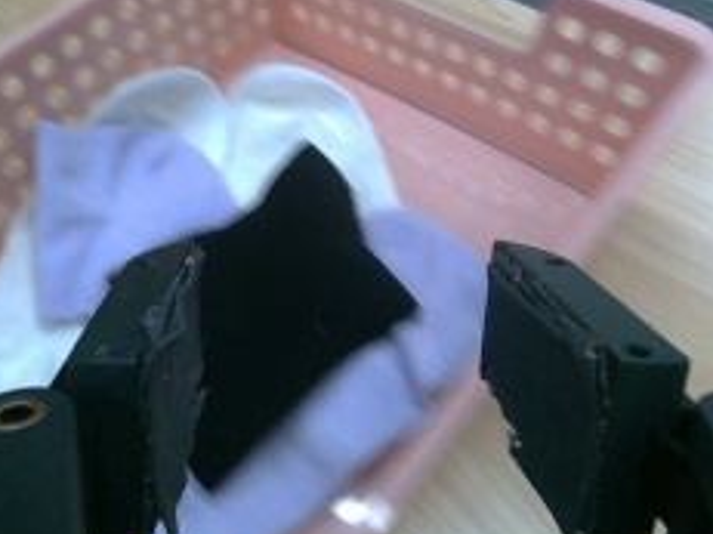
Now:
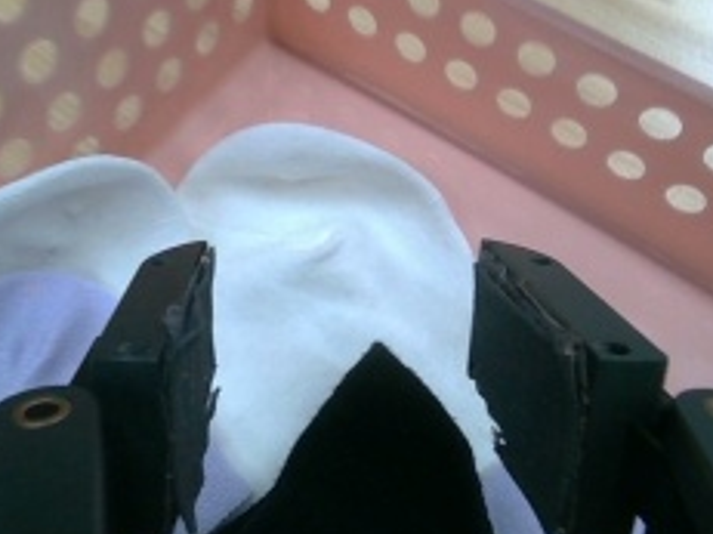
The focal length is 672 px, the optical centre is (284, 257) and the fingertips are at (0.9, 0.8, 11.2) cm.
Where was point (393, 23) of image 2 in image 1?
[336, 21]
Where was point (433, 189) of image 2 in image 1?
[354, 99]
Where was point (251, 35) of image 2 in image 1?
[267, 35]
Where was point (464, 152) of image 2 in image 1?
[375, 88]
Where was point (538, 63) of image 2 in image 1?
[399, 29]
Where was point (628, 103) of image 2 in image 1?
[439, 44]
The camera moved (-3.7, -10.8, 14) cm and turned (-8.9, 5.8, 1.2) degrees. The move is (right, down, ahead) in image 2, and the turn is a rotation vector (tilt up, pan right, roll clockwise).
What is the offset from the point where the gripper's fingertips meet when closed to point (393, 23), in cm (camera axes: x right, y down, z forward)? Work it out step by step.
Same point in image 1: (336, 21)
Lens distortion: small
With the camera's turn undone = (336, 21) rotated by (8.9, -5.8, -1.2) degrees = (263, -104)
Parallax in x = 263 - 393 = -130 px
Pixels from centre = 263 - 284 = -21 px
Depth = (focal length * move right - pixels from centre * move ahead) / parallax = (672 * (-3.7) - (-21) * 14) / (-130) = (-2486.4 - (-294)) / (-130) = -2192.4 / (-130) = 16.9 cm
Right of the camera = (x - centre x) * depth / focal length = (393 - 284) * 16.9 / 672 = 2.7 cm
Down from the camera = (y - centre y) * depth / focal length = (23 - 257) * 16.9 / 672 = -5.9 cm
Offset = (right, down, depth) - fingertips = (2.7, -5.9, 16.9) - (0.9, 0.8, 11.2) = (1.8, -6.7, 5.7) cm
If I closed now, would that point be between the fingertips? no
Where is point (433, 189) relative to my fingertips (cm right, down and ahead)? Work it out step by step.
Same point in image 1: (354, 99)
Lens distortion: small
With the camera's turn undone = (354, 99) rotated by (8.9, -5.8, -1.2) degrees = (283, -16)
Parallax in y = -16 - 189 = -205 px
Pixels from centre = -16 - 257 = -273 px
Depth = (focal length * move down - pixels from centre * move ahead) / parallax = (672 * (-10.8) - (-273) * 14) / (-205) = (-7257.6 - (-3822)) / (-205) = -3435.6 / (-205) = 16.8 cm
Right of the camera = (x - centre x) * depth / focal length = (433 - 284) * 16.8 / 672 = 3.7 cm
Down from the camera = (y - centre y) * depth / focal length = (189 - 257) * 16.8 / 672 = -1.7 cm
Offset = (right, down, depth) - fingertips = (3.7, -1.7, 16.8) - (0.9, 0.8, 11.2) = (2.8, -2.5, 5.6) cm
If I closed now, would that point be between the fingertips? no
